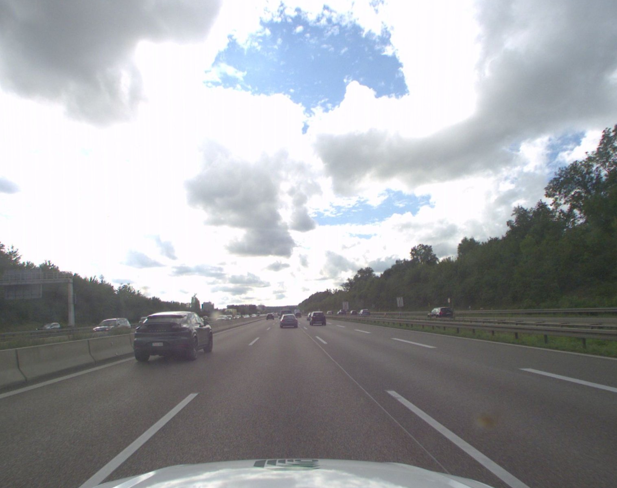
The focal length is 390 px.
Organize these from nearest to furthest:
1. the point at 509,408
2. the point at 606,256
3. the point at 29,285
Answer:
the point at 509,408 → the point at 606,256 → the point at 29,285

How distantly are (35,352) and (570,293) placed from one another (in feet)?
144

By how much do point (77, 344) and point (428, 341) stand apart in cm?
1383

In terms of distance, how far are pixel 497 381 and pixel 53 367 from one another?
11.0 meters

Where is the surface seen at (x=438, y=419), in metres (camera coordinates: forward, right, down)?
(5.11, 1.73, 2.33)

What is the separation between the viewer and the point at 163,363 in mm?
11926

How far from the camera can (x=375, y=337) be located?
70.1ft

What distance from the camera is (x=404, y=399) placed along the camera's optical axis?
6362mm

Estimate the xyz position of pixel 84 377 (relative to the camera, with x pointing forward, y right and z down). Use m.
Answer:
(9.35, -5.75, 3.35)

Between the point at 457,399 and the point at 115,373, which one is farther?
the point at 115,373

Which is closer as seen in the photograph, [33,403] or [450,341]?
[33,403]

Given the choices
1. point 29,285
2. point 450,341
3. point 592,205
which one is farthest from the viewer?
point 29,285

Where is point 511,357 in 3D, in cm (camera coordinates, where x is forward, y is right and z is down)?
(1136, 579, 326)

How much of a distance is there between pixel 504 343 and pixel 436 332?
867 centimetres

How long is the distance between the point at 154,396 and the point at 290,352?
24.7 feet

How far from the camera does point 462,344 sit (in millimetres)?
15649

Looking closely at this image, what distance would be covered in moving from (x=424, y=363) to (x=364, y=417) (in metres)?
5.70

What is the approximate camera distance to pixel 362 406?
19.3 ft

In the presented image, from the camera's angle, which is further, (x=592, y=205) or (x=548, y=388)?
(x=592, y=205)

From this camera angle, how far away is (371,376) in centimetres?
870

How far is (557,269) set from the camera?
42.7 m

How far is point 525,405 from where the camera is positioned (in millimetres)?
5909

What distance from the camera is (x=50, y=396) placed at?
23.0ft
